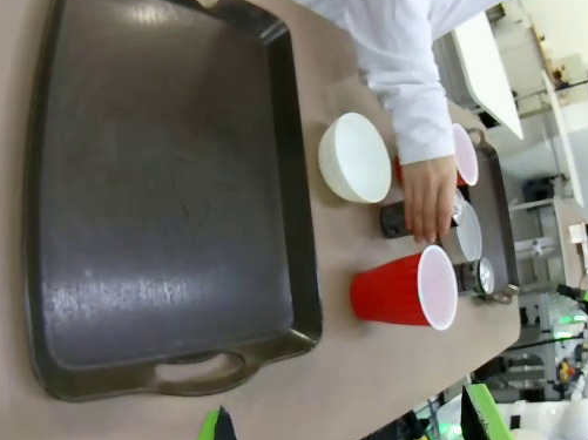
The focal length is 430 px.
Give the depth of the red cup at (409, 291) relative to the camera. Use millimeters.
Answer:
456 mm
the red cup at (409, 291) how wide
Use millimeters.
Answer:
78 mm
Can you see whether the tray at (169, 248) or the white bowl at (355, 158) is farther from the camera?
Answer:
the white bowl
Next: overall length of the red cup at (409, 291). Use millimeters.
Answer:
130 mm
